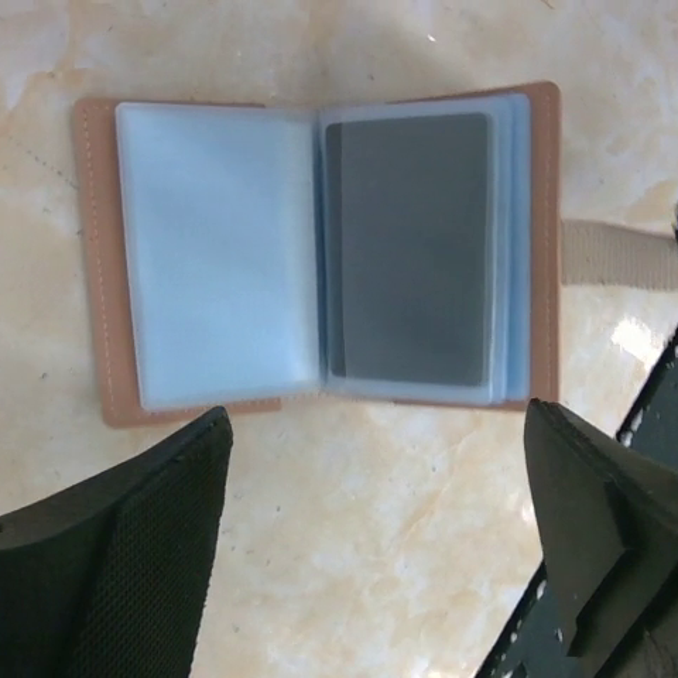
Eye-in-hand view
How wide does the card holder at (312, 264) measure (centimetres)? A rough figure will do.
10 centimetres

